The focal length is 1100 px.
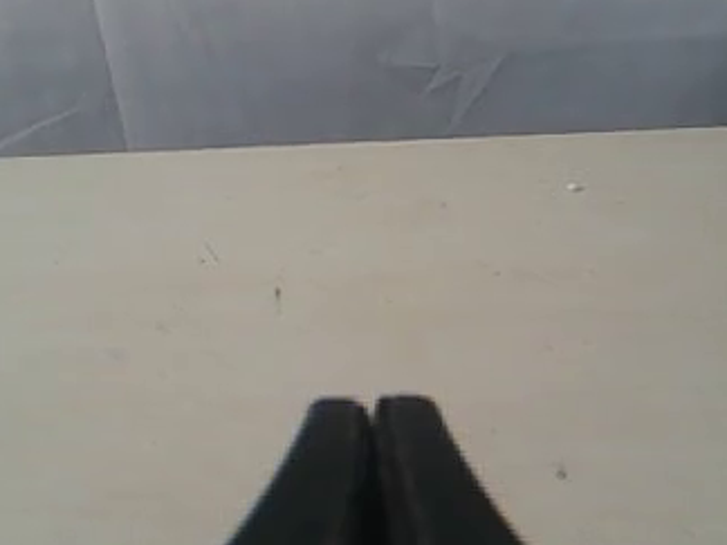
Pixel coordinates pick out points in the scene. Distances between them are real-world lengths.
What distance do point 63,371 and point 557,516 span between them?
23.7cm

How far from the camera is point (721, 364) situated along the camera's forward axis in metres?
0.485

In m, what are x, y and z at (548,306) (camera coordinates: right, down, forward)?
(0.089, 0.016, 0.534)

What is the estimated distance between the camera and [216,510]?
427 mm

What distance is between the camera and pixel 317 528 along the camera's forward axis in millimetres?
90

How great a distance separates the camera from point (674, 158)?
67.1 centimetres

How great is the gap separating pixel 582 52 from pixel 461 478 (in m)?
0.737

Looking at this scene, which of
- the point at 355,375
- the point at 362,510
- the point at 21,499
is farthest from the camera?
the point at 355,375

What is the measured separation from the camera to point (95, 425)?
0.479 meters

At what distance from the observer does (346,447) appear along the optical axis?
0.104 meters

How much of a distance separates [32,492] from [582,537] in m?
0.211

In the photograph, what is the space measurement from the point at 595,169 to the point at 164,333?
0.283 metres

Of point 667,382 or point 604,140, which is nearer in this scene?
point 667,382

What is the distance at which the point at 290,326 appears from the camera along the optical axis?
53.5cm

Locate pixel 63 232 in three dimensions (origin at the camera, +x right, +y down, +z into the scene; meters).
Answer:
(-0.172, -0.024, 0.638)

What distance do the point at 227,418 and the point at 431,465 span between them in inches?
15.06

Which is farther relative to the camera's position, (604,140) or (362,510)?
(604,140)

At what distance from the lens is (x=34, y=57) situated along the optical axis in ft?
2.779

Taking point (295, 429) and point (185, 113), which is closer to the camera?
point (295, 429)

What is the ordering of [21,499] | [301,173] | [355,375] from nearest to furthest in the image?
[21,499], [355,375], [301,173]

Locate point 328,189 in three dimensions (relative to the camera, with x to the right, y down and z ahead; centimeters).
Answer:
(-2.1, -5.0, 66.6)

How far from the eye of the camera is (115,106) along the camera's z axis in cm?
86.1

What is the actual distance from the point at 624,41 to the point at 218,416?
0.461m
